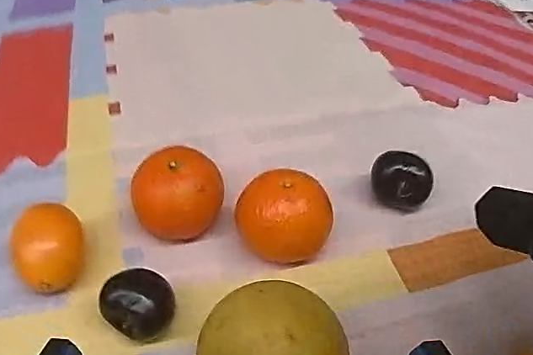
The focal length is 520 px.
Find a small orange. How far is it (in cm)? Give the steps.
Location: (285, 214)
Opposite edges: (235, 216), (333, 216)
Span in pixels = 333 - 235 = 98 px
Actual span ≈ 3.9 cm
Depth = focal length * actual span / span in pixels = 520 * 3.9 / 98 = 20.7 cm
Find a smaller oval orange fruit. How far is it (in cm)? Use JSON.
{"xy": [47, 234], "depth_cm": 19.1}
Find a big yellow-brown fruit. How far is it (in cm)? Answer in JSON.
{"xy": [272, 352], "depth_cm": 14.1}
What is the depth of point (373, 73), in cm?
33.6
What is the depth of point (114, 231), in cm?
22.9
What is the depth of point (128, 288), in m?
0.179
